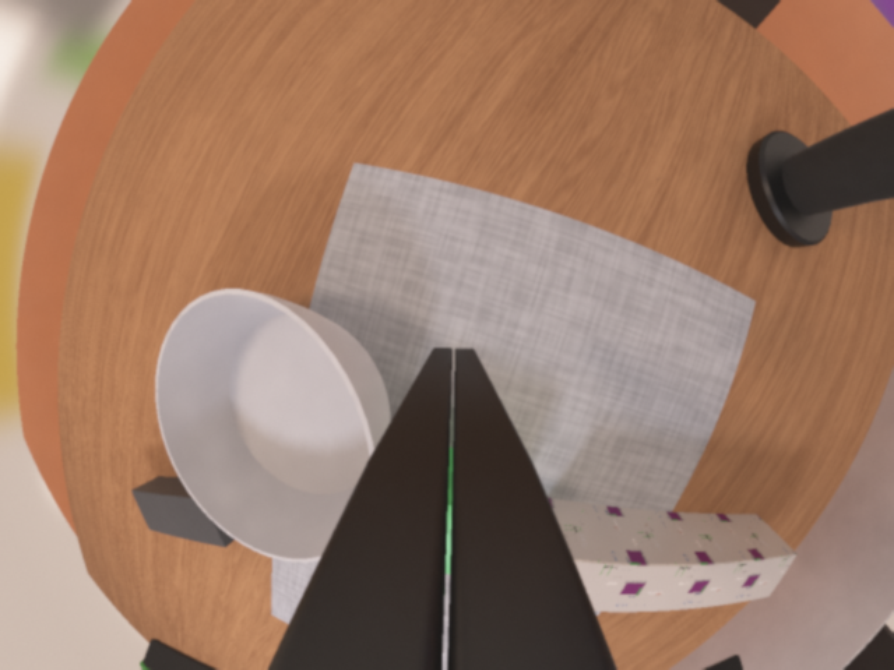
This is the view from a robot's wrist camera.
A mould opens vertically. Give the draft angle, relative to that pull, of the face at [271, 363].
roughly 90 deg
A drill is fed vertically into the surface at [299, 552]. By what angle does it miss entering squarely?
roughly 82 deg
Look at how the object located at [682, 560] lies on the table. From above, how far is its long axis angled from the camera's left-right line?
roughly 11 deg
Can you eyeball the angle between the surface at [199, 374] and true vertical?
roughly 13 deg
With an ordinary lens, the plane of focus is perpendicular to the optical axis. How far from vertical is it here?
roughly 80 deg
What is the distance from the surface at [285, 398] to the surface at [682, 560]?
roughly 283 mm
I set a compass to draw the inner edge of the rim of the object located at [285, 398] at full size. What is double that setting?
roughly 163 mm
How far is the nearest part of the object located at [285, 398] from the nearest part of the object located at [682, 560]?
roughly 100 mm
